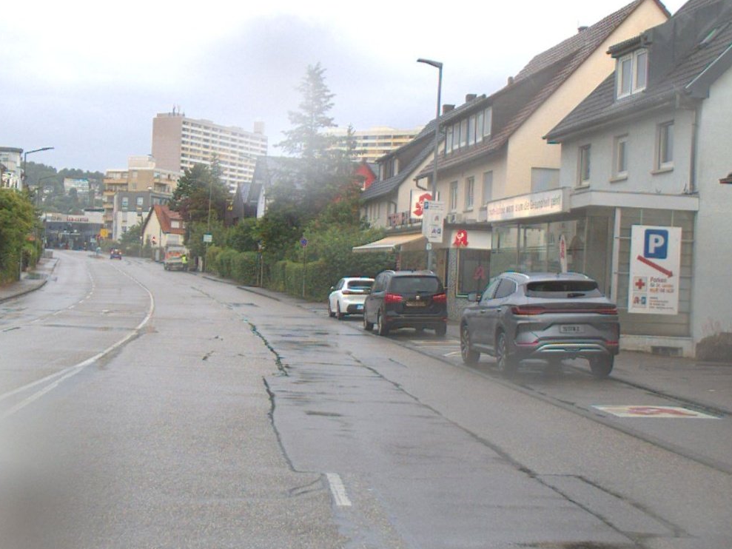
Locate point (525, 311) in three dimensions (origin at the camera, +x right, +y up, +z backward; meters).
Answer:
(2.60, -0.58, -19.94)

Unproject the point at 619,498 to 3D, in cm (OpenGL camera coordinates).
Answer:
(184, -156, -892)

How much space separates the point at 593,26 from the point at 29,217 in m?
33.6

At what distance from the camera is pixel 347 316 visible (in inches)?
1699

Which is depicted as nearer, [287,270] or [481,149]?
[481,149]

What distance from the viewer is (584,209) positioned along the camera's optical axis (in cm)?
3097

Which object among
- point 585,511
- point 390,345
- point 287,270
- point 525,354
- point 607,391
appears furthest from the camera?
point 287,270

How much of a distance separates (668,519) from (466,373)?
12391 millimetres

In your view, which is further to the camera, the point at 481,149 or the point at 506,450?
the point at 481,149

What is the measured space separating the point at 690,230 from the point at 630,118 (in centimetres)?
579

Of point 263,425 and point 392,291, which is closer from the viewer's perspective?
point 263,425

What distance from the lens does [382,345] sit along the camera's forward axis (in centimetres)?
2781

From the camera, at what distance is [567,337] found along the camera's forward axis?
19.9m

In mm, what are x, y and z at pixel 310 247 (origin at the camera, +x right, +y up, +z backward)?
(-3049, 1397, -65264)

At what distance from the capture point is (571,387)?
1796 cm

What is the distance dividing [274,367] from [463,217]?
31.4 meters

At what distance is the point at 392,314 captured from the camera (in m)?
32.6

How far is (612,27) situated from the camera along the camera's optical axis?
46091 millimetres

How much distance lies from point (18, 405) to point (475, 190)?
3815 cm

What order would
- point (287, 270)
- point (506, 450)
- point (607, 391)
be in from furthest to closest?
1. point (287, 270)
2. point (607, 391)
3. point (506, 450)

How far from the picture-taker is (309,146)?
3116 inches

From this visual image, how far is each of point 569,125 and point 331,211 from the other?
110ft

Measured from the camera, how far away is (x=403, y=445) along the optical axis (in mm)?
11490
